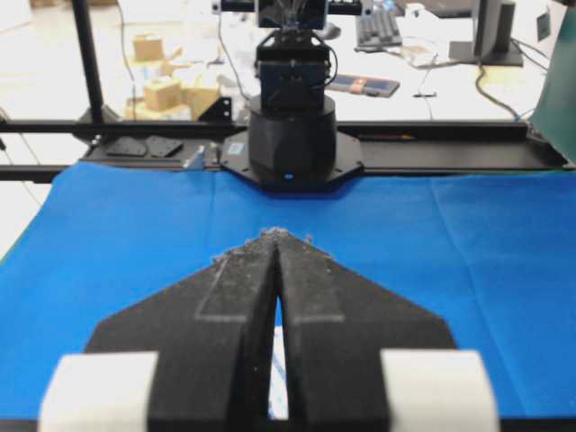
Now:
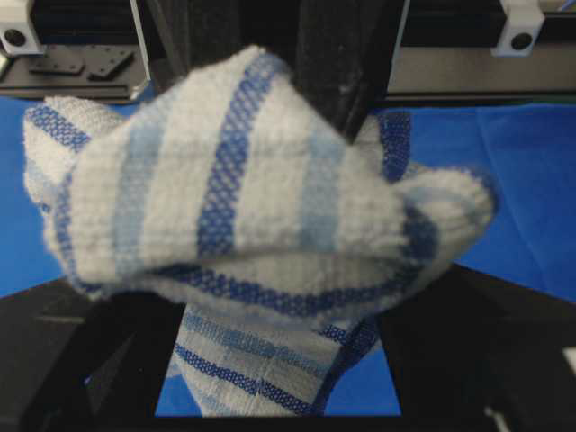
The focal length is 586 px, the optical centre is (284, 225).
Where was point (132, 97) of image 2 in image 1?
[185, 166]
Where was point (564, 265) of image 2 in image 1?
[485, 265]
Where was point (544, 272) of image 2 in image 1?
[470, 268]
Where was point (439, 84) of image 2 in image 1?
[405, 164]
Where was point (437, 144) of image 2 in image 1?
[401, 197]
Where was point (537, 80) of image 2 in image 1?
[477, 163]
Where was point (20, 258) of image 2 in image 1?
[108, 257]
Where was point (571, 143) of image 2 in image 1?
[497, 198]
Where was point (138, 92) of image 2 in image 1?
[188, 163]
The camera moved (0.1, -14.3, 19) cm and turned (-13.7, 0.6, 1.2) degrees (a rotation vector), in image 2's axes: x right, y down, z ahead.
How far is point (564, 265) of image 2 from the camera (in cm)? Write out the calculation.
In image 1: (485, 265)
Lens distortion: small
Corrected for the turn = (485, 265) rotated by (13.7, -0.6, -1.2) degrees = (480, 120)
Disparity in y = 120 - 265 = -145 px
Pixels from centre = 120 - 225 = -105 px
Depth = (focal length * move down - pixels from centre * move ahead) / disparity = (586 * (-14.3) - (-105) * 19) / (-145) = (-8379.8 - (-1995)) / (-145) = -6384.8 / (-145) = 44.0 cm
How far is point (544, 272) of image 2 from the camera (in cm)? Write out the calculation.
In image 1: (470, 268)
Lens distortion: small
Corrected for the turn = (470, 268) rotated by (13.7, -0.6, -1.2) degrees = (465, 123)
Disparity in y = 123 - 272 = -149 px
Pixels from centre = 123 - 225 = -102 px
Depth = (focal length * move down - pixels from centre * move ahead) / disparity = (586 * (-14.3) - (-102) * 19) / (-149) = (-8379.8 - (-1938)) / (-149) = -6441.8 / (-149) = 43.2 cm
